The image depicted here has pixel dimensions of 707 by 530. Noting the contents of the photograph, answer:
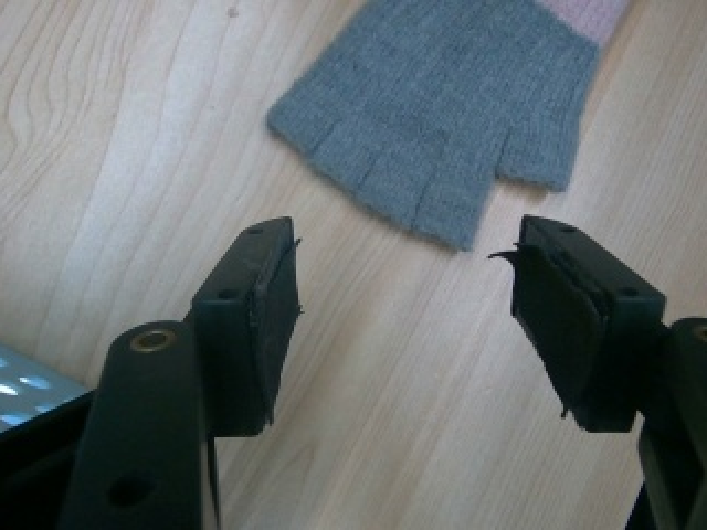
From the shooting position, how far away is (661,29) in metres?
0.208

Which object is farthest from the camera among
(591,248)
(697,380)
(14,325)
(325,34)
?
(325,34)

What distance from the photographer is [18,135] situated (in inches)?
7.19

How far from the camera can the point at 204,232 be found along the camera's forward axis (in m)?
0.184

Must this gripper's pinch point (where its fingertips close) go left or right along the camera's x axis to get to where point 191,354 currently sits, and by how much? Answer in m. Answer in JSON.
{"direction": "left", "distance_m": 0.034}

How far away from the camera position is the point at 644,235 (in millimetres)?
196

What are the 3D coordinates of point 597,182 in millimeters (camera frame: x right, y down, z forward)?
(103, -35, 197)

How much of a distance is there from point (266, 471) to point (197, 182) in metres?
0.111

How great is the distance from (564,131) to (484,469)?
142mm

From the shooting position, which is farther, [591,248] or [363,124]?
[363,124]

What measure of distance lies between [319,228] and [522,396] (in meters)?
0.103

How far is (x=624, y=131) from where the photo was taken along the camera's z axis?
201 millimetres

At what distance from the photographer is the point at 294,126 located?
0.616ft

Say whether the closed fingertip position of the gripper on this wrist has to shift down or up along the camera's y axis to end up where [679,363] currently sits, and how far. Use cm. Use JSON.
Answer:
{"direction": "down", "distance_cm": 1.9}

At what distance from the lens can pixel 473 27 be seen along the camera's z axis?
200 mm

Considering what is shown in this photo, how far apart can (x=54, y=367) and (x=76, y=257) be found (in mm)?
40

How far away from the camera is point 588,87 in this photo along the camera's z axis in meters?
0.202

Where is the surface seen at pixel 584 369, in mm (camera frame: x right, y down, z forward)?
(39, 18, 79)

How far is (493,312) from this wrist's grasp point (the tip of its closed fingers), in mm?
96

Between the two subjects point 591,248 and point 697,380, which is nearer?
point 697,380

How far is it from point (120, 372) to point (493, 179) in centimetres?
16.1

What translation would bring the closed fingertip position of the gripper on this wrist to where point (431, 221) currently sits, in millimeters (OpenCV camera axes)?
(21, -12, 81)

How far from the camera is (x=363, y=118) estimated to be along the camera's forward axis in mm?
192

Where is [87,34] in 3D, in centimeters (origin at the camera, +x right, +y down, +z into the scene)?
(-10.2, -8.9, 18.9)

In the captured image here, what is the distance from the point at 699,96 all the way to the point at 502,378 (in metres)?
0.155

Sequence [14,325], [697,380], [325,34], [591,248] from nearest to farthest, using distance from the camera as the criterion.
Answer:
[697,380] < [591,248] < [14,325] < [325,34]

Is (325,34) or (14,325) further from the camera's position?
(325,34)
